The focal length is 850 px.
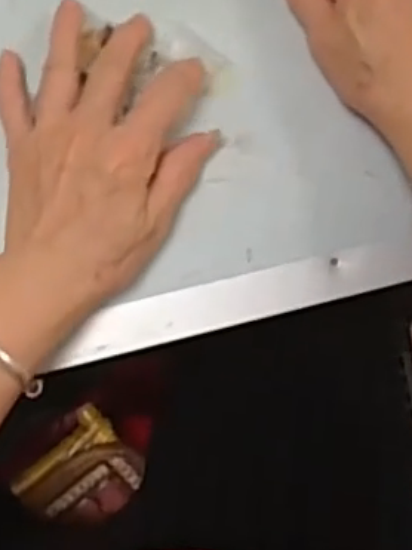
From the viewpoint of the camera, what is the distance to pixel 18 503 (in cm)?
56.9

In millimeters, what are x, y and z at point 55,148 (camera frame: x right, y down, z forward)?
(-72, -60, 406)

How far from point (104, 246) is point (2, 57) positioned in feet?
0.411

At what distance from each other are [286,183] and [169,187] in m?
0.068

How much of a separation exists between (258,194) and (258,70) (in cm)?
6.8

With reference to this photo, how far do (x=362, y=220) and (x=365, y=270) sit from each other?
0.027 meters

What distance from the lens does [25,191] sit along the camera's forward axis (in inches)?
16.14

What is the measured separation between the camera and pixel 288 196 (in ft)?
1.476

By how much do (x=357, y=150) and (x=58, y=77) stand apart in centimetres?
16.3

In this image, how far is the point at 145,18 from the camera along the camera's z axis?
454 millimetres

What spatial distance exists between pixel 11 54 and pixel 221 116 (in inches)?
4.49

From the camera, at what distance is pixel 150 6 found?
0.458 meters

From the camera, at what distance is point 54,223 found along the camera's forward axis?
1.309 ft

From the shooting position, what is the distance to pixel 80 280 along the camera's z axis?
1.275 ft

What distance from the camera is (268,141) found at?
0.455 meters

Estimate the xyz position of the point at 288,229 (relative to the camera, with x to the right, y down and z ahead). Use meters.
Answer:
(0.043, -0.024, 0.448)

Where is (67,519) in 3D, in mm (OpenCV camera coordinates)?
(-93, 164, 570)

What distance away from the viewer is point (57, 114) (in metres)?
0.415
